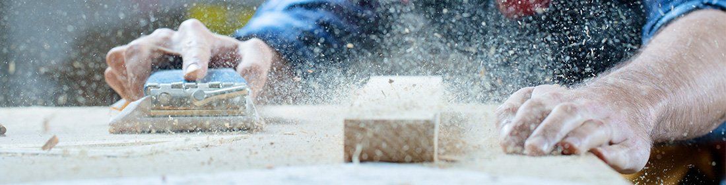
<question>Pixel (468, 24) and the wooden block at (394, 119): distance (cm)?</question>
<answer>56.4 centimetres</answer>
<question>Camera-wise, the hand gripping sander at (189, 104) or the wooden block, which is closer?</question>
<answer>the wooden block</answer>
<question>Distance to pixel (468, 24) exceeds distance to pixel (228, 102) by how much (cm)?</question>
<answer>28.7 centimetres</answer>
